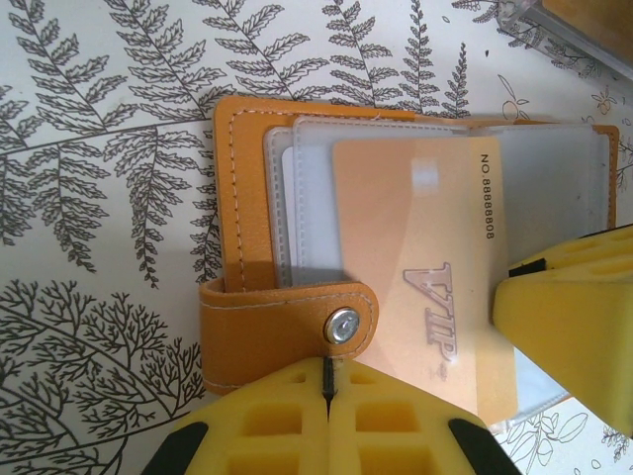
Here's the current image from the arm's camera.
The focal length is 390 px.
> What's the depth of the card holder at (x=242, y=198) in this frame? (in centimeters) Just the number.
8.8
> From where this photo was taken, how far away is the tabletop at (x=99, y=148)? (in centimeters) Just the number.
8.1
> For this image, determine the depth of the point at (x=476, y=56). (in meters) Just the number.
0.134
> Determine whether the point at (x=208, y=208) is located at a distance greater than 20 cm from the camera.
Nope
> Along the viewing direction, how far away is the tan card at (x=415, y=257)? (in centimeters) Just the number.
10.3
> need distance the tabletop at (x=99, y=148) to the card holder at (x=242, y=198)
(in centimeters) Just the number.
3.2
